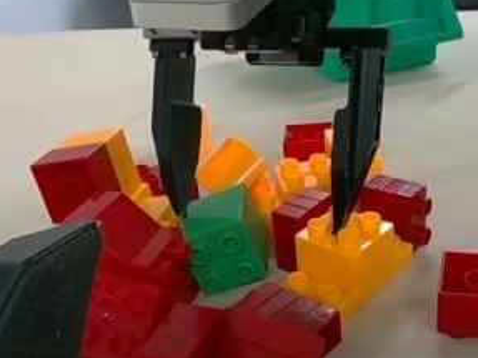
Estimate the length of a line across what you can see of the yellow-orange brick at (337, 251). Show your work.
True size ~ 4.2 cm
Endpoints: (308, 222), (378, 292)
Apparent size = sqrt((378 - 308)**2 + (292 - 222)**2) = 99 px
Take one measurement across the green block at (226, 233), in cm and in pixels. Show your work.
True size ~ 4.3 cm
Endpoints: (216, 193), (239, 286)
Apparent size = sqrt((239 - 216)**2 + (286 - 193)**2) = 96 px
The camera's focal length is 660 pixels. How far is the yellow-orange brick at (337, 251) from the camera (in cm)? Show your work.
Distance = focal length * true size / apparent size = 660 * 4.2 / 99 = 28.0 cm
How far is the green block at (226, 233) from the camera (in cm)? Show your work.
Distance = focal length * true size / apparent size = 660 * 4.3 / 96 = 29.6 cm
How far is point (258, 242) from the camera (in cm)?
29.3
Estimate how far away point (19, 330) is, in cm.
7.1
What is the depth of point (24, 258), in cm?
7.7
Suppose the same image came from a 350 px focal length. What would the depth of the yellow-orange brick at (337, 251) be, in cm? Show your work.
Distance = focal length * true size / apparent size = 350 * 4.2 / 99 = 14.8 cm
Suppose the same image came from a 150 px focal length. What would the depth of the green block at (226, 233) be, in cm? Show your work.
Distance = focal length * true size / apparent size = 150 * 4.3 / 96 = 6.7 cm
